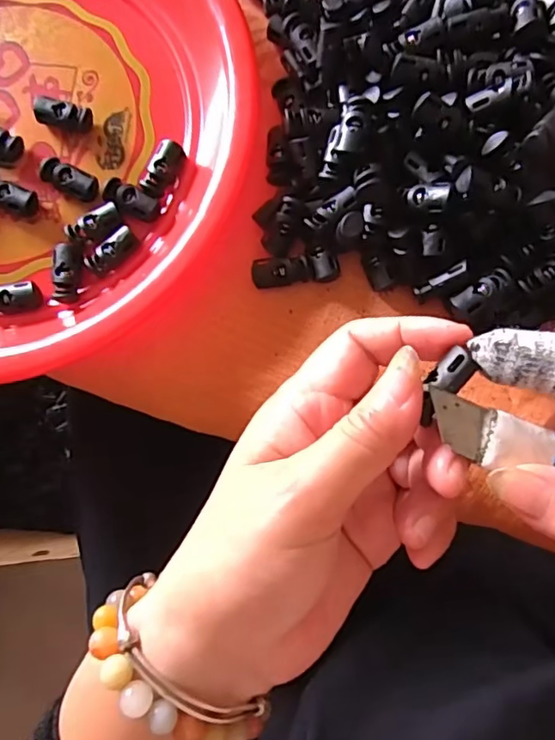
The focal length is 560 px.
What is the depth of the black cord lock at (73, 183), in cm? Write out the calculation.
Edge pixels: (40, 166), (98, 196)
Actual size ≈ 3.2 cm
Apparent size = √((98 - 40)² + (196 - 166)²) = 65 px
Depth = focal length · actual size / apparent size = 560 · 3.2 / 65 = 27.6 cm
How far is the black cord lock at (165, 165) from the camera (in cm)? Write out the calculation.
Edge pixels: (177, 142), (150, 195)
Actual size ≈ 3.0 cm
Apparent size = √((177 - 150)² + (195 - 142)²) = 59 px
Depth = focal length · actual size / apparent size = 560 · 3.0 / 59 = 28.5 cm
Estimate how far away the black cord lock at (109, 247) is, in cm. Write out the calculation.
Edge pixels: (89, 270), (134, 234)
Actual size ≈ 2.8 cm
Apparent size = √((134 - 89)² + (270 - 234)²) = 58 px
Depth = focal length · actual size / apparent size = 560 · 2.8 / 58 = 27.0 cm
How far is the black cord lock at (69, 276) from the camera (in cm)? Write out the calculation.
Edge pixels: (67, 242), (67, 303)
Actual size ≈ 3.0 cm
Apparent size = 303 - 242 = 61 px
Depth = focal length · actual size / apparent size = 560 · 3.0 / 61 = 27.5 cm
